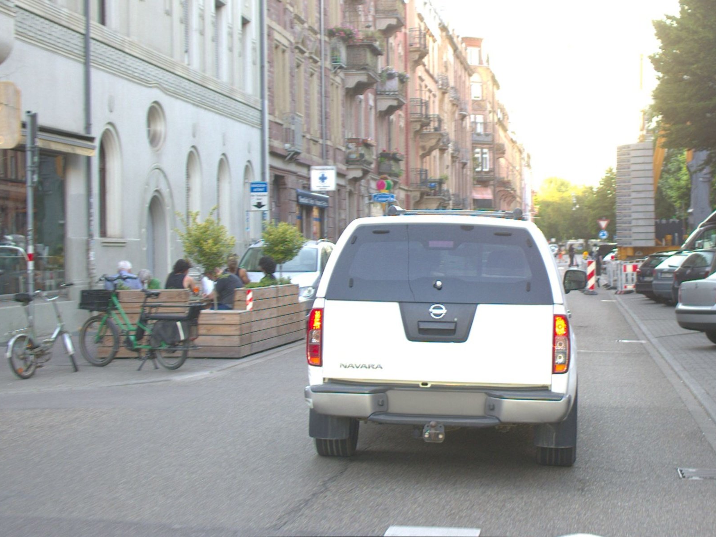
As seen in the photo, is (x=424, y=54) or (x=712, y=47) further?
(x=424, y=54)

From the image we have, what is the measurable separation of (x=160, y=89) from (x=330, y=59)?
67.5 ft

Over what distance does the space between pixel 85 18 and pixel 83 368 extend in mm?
9511

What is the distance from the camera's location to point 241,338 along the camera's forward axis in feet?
66.9

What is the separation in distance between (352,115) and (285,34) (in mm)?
12383

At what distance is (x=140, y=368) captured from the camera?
60.3ft

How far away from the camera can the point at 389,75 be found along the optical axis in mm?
58765

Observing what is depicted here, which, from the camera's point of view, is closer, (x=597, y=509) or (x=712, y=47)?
(x=597, y=509)

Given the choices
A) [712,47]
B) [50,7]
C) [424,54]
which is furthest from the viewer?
[424,54]

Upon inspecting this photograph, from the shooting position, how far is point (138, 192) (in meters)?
29.3

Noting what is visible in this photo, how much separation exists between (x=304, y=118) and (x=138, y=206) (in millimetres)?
16253

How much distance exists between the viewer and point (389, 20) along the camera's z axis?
6597 cm

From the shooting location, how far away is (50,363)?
18.0 metres

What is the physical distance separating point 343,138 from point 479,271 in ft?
137

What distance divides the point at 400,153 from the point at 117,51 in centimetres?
3872

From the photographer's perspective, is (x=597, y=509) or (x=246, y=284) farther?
(x=246, y=284)

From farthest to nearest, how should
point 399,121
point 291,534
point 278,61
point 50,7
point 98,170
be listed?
point 399,121 > point 278,61 > point 98,170 > point 50,7 > point 291,534

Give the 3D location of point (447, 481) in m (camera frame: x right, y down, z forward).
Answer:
(0.59, 1.38, 10.05)

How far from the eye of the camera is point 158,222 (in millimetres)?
30632

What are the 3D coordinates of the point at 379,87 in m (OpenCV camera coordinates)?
(0.85, -6.99, 59.38)

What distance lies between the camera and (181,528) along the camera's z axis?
829 cm

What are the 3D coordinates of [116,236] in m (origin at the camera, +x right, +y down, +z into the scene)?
(-4.35, -0.58, 27.69)

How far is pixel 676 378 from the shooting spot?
17.9 m
